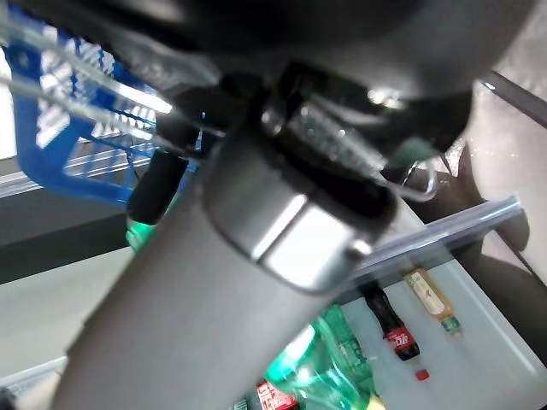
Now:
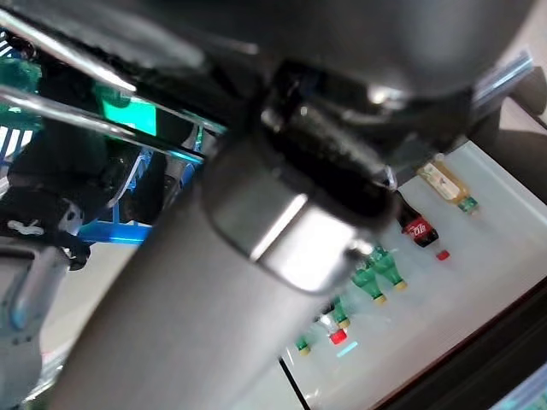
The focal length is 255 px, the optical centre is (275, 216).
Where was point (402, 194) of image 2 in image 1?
[388, 295]
